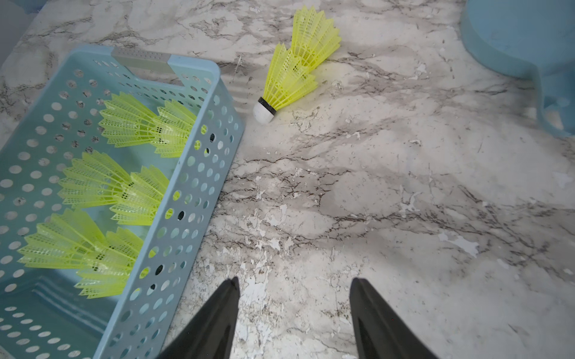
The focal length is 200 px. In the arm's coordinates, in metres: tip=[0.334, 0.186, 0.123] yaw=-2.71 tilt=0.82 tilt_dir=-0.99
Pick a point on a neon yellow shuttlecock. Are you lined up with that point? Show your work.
Neon yellow shuttlecock: at (94, 181)
Going straight down, the gripper lands at: (307, 274)
Error right in the image ≈ -0.226 m
Error up in the image ≈ 0.084 m
Image right, in the arm's axes = (cos(yaw), sin(yaw)) = (cos(-2.71), sin(-2.71)) = (-0.908, -0.418)
Image up, in the arm's axes = (-sin(yaw), cos(yaw)) = (0.418, -0.908)
Move = error right * image right + error up * image up = -0.226 * (-0.908, -0.418) + 0.084 * (0.418, -0.908) = (0.240, 0.018) m
New position = tip + move = (0.334, 0.186) + (0.240, 0.018) = (0.574, 0.204) m
Distance to move = sqrt(0.240^2 + 0.018^2) = 0.241 m
Lined up (within 0.02 m)? 0.241 >= 0.02, so no
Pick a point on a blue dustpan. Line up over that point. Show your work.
Blue dustpan: at (518, 35)
Going straight down, the gripper lands at: (307, 274)
Error right in the image ≈ 0.249 m
Error up in the image ≈ 0.241 m
Image right, in the arm's axes = (cos(yaw), sin(yaw)) = (cos(-2.71), sin(-2.71)) = (-0.908, -0.418)
Image up, in the arm's axes = (-sin(yaw), cos(yaw)) = (0.418, -0.908)
Move = error right * image right + error up * image up = 0.249 * (-0.908, -0.418) + 0.241 * (0.418, -0.908) = (-0.125, -0.323) m
New position = tip + move = (0.334, 0.186) + (-0.125, -0.323) = (0.209, -0.137) m
Distance to move = sqrt((-0.125)^2 + (-0.323)^2) = 0.346 m
Lined up before moving (within 0.02 m)? 0.346 >= 0.02, so no
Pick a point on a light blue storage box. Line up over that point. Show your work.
Light blue storage box: at (57, 324)
Going straight down, the gripper lands at: (307, 274)
Error right in the image ≈ -0.265 m
Error up in the image ≈ -0.051 m
Image right, in the arm's axes = (cos(yaw), sin(yaw)) = (cos(-2.71), sin(-2.71)) = (-0.908, -0.418)
Image up, in the arm's axes = (-sin(yaw), cos(yaw)) = (0.418, -0.908)
Move = error right * image right + error up * image up = -0.265 * (-0.908, -0.418) + (-0.051) * (0.418, -0.908) = (0.219, 0.157) m
New position = tip + move = (0.334, 0.186) + (0.219, 0.157) = (0.553, 0.343) m
Distance to move = sqrt(0.219^2 + 0.157^2) = 0.269 m
Lined up before moving (within 0.02 m)? 0.269 >= 0.02, so no
